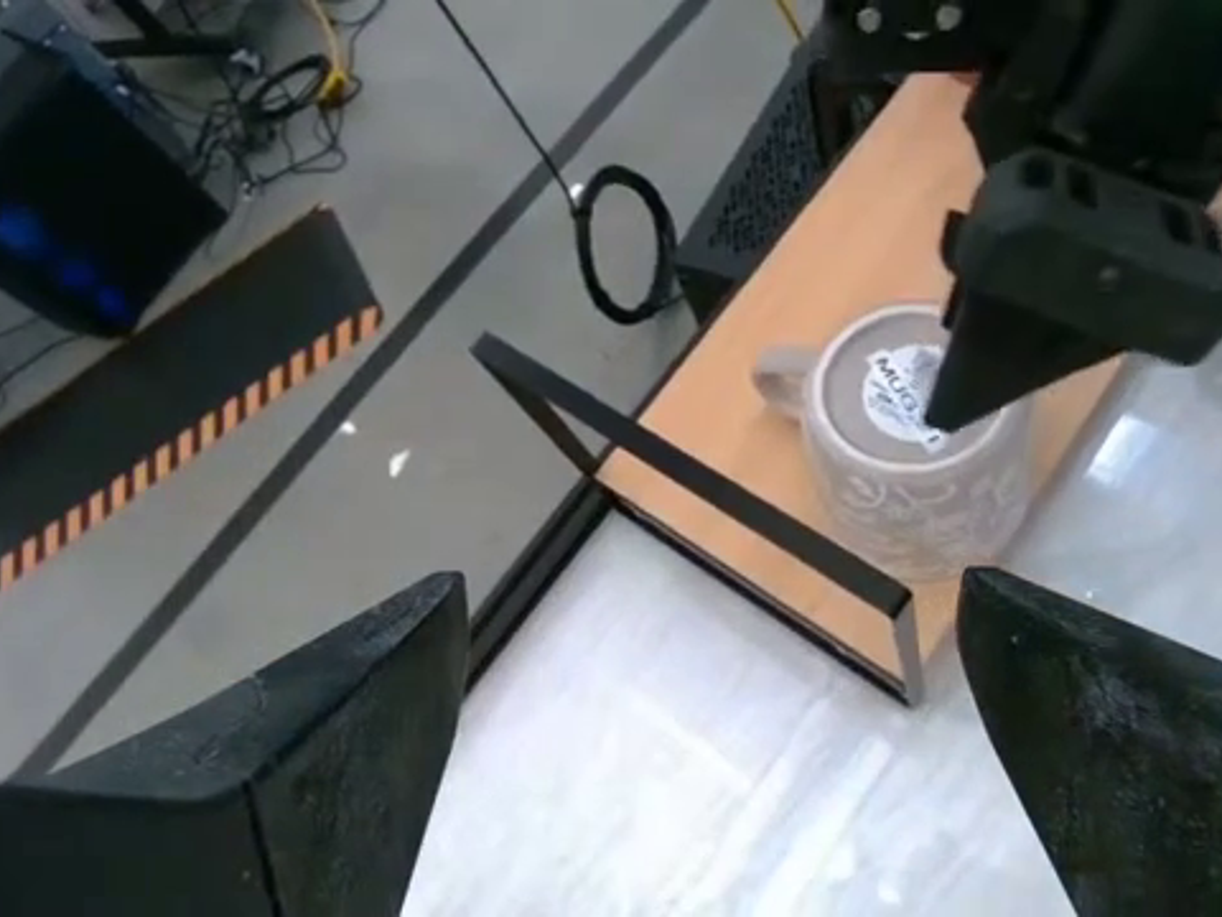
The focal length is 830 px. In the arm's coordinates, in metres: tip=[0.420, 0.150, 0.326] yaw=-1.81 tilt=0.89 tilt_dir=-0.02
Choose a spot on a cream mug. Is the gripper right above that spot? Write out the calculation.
Cream mug: at (925, 487)
Spot straight below the gripper: (850, 838)
Offset right in the picture ≈ 0.049 m
Offset up in the picture ≈ 0.112 m
Picture right, in the arm's axes = (cos(yaw), sin(yaw)) = (cos(-1.81), sin(-1.81)) = (-0.237, -0.972)
Picture up, in the arm's axes = (-sin(yaw), cos(yaw)) = (0.972, -0.237)
Move = offset right × picture right + offset up × picture up = 0.049 × (-0.237, -0.972) + 0.112 × (0.972, -0.237) = (0.097, -0.074) m
Target = tip + move = (0.420, 0.150) + (0.097, -0.074) = (0.517, 0.076) m
Distance to move = √(0.097² + (-0.074)²) = 0.122 m
Lined up (within 0.02 m)? 0.122 ≥ 0.02, so no
